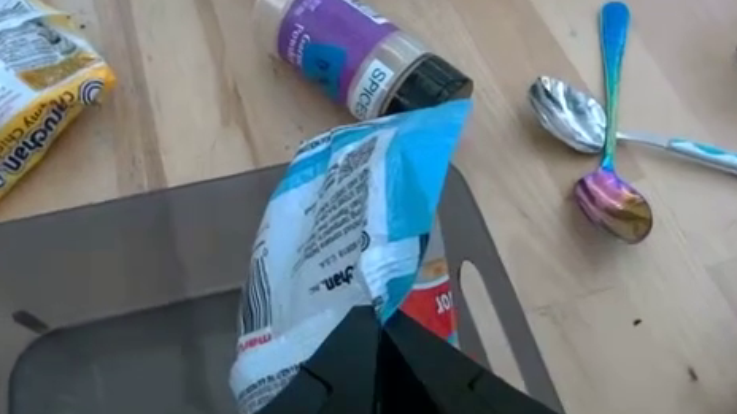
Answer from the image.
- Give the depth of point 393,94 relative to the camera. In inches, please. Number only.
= 9.4
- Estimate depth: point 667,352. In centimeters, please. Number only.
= 23.2
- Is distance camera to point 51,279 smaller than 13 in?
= Yes
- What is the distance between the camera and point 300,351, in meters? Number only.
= 0.113
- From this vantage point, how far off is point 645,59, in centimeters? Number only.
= 31.5
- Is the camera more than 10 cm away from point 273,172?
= Yes
